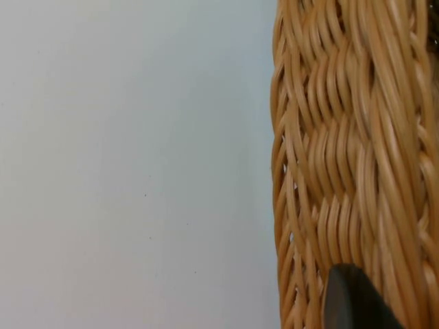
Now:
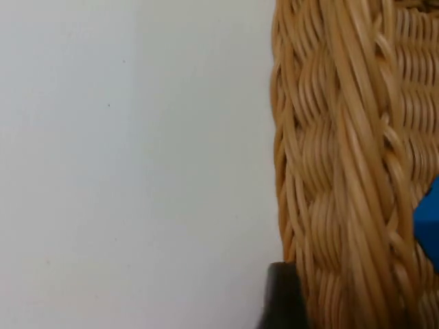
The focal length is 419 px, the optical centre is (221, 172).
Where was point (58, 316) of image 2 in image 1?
out of view
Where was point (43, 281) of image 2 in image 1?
out of view
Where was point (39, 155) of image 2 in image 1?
out of view
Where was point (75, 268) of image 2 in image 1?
out of view
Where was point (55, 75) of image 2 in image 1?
out of view
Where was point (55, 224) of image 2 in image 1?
out of view
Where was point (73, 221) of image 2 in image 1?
out of view
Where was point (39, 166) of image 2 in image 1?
out of view
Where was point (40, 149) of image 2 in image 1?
out of view
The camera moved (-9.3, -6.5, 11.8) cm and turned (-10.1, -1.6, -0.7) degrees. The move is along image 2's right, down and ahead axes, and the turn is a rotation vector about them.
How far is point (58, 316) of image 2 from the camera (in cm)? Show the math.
Same point in image 1: out of view, so can't triangulate
Depth ≈ 13.2 cm
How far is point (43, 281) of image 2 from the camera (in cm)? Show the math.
Same point in image 1: out of view, so can't triangulate
Depth ≈ 13.1 cm
